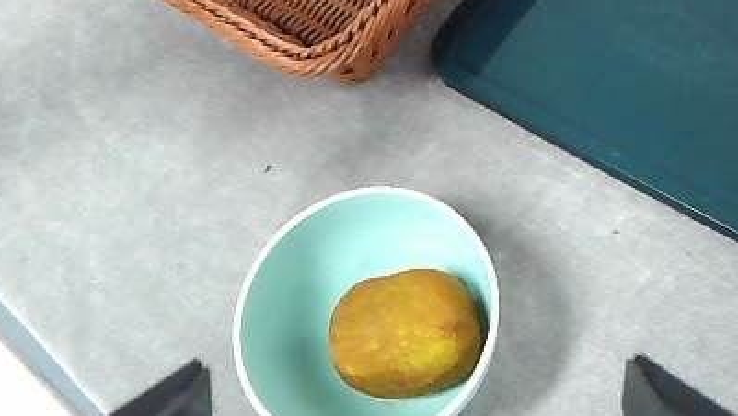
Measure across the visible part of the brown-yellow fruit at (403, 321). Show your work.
Physical span ≈ 5.6 cm
Edge pixels: (397, 272), (414, 396)
Span in pixels = sqrt((414 - 397)^2 + (396 - 272)^2) = 125 px
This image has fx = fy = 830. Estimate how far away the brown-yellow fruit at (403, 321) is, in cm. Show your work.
Depth = focal length * physical span / span in pixels = 830 * 5.6 / 125 = 37.2 cm
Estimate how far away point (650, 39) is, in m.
0.44
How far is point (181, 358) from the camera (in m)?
0.43
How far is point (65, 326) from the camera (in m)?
0.46
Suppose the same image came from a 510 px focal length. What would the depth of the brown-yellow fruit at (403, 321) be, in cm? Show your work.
Depth = focal length * physical span / span in pixels = 510 * 5.6 / 125 = 22.8 cm
